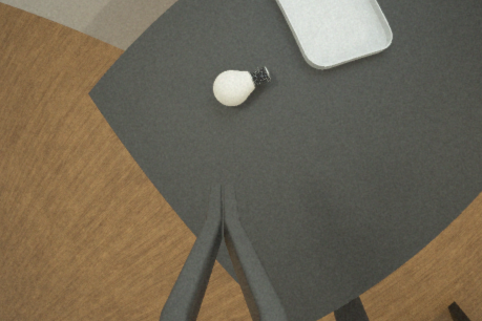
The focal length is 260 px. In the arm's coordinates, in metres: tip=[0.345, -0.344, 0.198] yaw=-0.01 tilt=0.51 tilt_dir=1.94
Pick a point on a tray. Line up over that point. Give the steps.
Tray: pixel (327, 5)
Where the gripper would land: (253, 155)
Error right in the picture ≈ 0.120 m
Error up in the picture ≈ 0.246 m
Picture right, in the arm's axes = (cos(yaw), sin(yaw)) = (cos(-0.01), sin(-0.01)) = (1.000, -0.010)
Picture up, in the arm's axes = (-sin(yaw), cos(yaw)) = (0.010, 1.000)
Move = error right × picture right + error up × picture up = 0.120 × (1.000, -0.010) + 0.246 × (0.010, 1.000) = (0.122, 0.245) m
Goal = tip + move = (0.345, -0.344) + (0.122, 0.245) = (0.467, -0.099) m
Length of the move = √(0.122² + 0.245²) = 0.274 m
Lined up before the move (within 0.02 m)? 0.274 ≥ 0.02, so no
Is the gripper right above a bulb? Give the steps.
Bulb: pixel (237, 85)
Where the gripper would land: (253, 155)
Error right in the picture ≈ -0.018 m
Error up in the picture ≈ 0.101 m
Picture right, in the arm's axes = (cos(yaw), sin(yaw)) = (cos(-0.01), sin(-0.01)) = (1.000, -0.010)
Picture up, in the arm's axes = (-sin(yaw), cos(yaw)) = (0.010, 1.000)
Move = error right × picture right + error up × picture up = -0.018 × (1.000, -0.010) + 0.101 × (0.010, 1.000) = (-0.017, 0.101) m
Goal = tip + move = (0.345, -0.344) + (-0.017, 0.101) = (0.328, -0.243) m
Length of the move = √((-0.017)² + 0.101²) = 0.102 m
Lined up (within 0.02 m)? 0.102 ≥ 0.02, so no
